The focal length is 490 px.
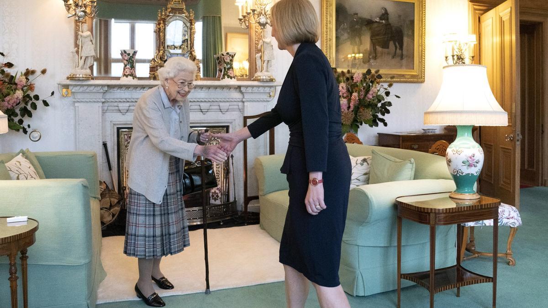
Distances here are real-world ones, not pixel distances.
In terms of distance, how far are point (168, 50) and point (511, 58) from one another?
389 cm

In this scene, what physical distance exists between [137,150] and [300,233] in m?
1.24

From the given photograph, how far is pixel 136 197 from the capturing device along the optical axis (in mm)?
2754

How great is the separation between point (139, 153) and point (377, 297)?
1.65 m

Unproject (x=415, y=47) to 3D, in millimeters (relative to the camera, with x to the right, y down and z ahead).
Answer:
(1819, -1365, 6270)

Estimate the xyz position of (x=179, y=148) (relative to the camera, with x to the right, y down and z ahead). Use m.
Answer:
(-0.51, -0.03, 2.61)

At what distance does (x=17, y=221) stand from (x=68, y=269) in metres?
0.41

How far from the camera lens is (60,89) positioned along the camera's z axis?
4891mm

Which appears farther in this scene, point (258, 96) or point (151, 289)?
point (258, 96)

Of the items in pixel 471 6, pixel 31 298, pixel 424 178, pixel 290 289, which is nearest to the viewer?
pixel 290 289

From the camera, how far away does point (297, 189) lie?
1.93 metres

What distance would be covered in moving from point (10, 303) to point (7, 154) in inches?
56.1

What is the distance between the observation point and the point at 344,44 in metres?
5.91

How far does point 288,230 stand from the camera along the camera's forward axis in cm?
203

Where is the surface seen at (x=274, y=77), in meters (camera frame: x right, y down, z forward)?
(0.01, -0.89, 5.70)

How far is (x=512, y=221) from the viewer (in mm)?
3475

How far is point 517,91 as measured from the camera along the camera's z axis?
18.3 feet

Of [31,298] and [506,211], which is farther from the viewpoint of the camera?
[506,211]

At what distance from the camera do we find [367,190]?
9.30 ft

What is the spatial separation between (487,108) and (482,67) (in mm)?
263

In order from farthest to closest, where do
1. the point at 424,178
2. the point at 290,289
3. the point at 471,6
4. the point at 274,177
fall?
1. the point at 471,6
2. the point at 274,177
3. the point at 424,178
4. the point at 290,289

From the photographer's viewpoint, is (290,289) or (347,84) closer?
(290,289)

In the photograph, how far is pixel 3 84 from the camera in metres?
4.38
